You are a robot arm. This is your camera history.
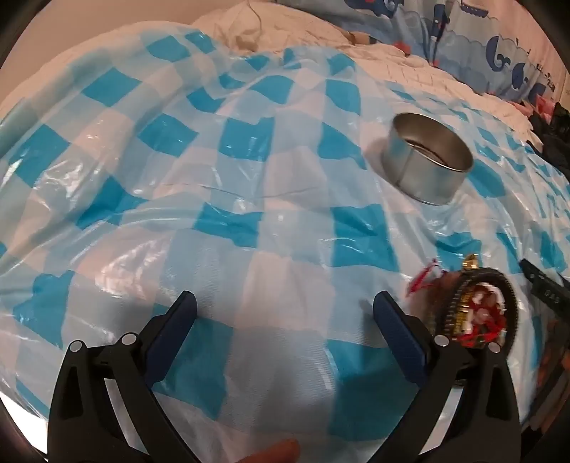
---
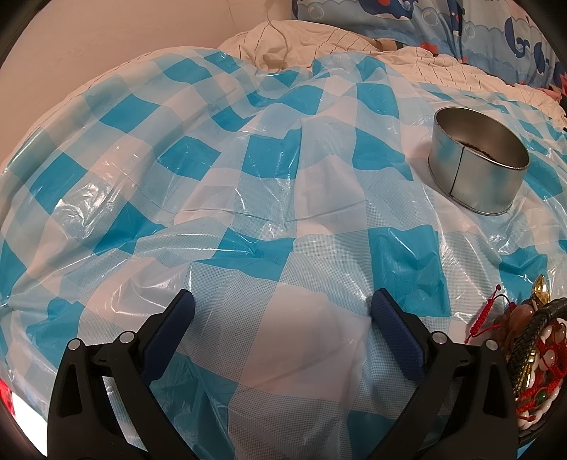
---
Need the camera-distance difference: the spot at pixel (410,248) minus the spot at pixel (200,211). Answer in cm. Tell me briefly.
About -6.3cm.
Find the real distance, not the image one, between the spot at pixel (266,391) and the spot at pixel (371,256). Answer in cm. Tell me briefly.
Just about 8.5cm.
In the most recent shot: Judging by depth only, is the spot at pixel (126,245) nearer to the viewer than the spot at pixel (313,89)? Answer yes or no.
Yes.
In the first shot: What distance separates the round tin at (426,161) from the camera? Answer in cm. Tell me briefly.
Around 15.4cm.
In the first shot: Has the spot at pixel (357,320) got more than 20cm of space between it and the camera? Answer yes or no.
No.
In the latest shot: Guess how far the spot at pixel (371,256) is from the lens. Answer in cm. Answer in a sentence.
The camera is 11.1cm from the spot at pixel (371,256).
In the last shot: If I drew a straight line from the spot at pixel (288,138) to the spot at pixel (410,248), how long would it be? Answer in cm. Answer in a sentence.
It comes to 14.2cm.
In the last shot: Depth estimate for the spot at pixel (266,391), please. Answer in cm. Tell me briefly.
6.7cm or so.
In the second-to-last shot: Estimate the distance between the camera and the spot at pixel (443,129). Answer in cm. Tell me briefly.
Close to 18.1cm.
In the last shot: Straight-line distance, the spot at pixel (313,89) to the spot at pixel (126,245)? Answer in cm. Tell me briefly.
Approximately 26.5cm.
